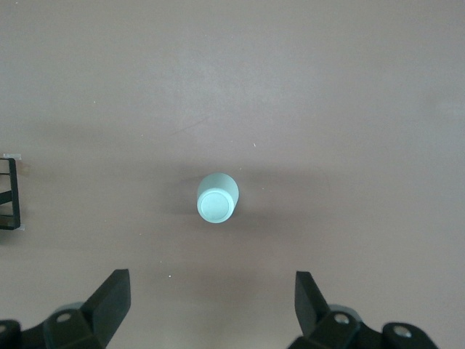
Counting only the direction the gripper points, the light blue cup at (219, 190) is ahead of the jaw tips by 26 cm.
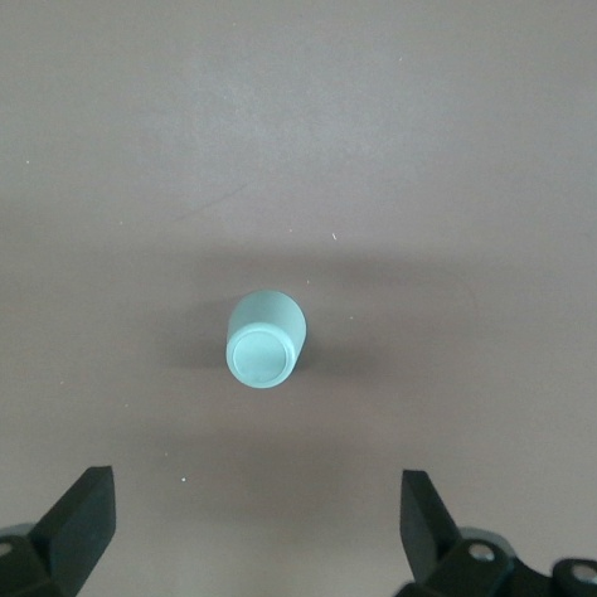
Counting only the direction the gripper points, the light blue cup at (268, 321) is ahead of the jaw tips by 24 cm.
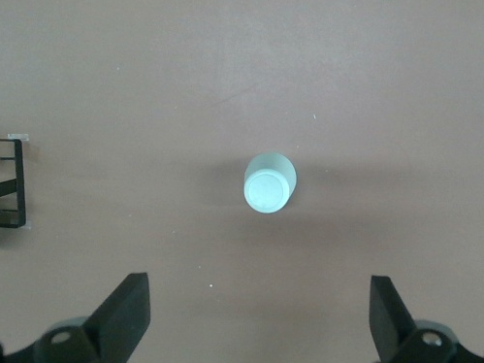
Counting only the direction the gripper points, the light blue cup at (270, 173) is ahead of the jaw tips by 30 cm.
